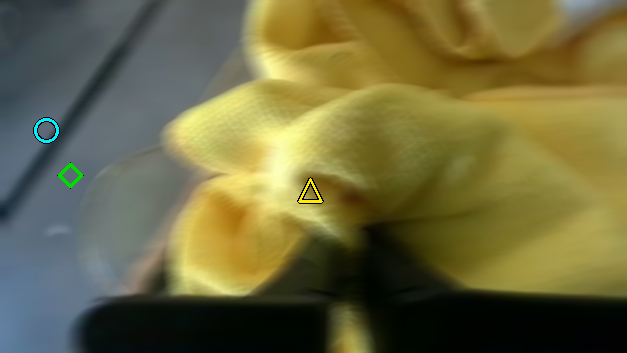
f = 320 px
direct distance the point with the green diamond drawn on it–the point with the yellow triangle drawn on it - 1.60 meters
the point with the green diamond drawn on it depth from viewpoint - 1.32 meters
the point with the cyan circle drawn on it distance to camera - 1.41 meters
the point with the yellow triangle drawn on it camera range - 0.09 meters
